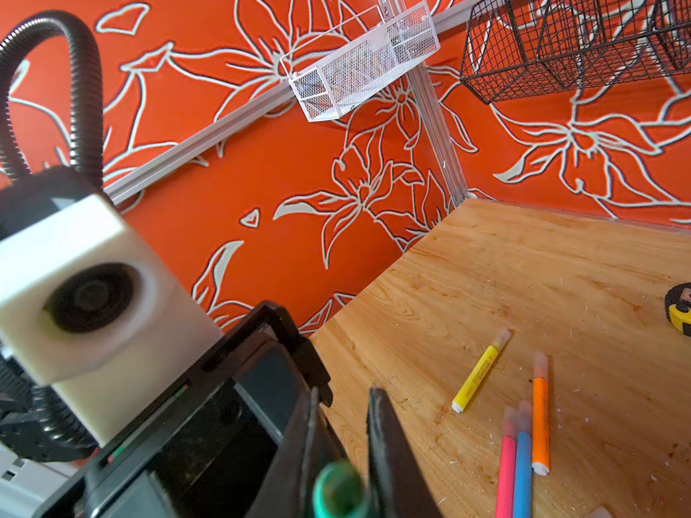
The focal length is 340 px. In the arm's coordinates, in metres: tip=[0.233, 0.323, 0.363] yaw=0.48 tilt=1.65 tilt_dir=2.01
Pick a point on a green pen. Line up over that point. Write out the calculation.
Green pen: at (338, 494)
Where the gripper would land: below the image
Gap right in the image ≈ 0.007 m
Gap up in the image ≈ -0.030 m (as if seen from straight overhead; perspective puts the point's pixel above the landing spot)
Image right, in the arm's axes = (cos(yaw), sin(yaw)) = (cos(0.48), sin(0.48)) = (0.887, 0.462)
Image up, in the arm's axes = (-sin(yaw), cos(yaw)) = (-0.462, 0.887)
Move = gap right · image right + gap up · image up = 0.007 · (0.887, 0.462) + (-0.030) · (-0.462, 0.887) = (0.020, -0.023) m
Target = tip + move = (0.233, 0.323) + (0.020, -0.023) = (0.253, 0.300) m
Distance to move = √(0.020² + (-0.023)²) = 0.030 m
Already lined up (within 0.02 m)? 0.030 ≥ 0.02, so no
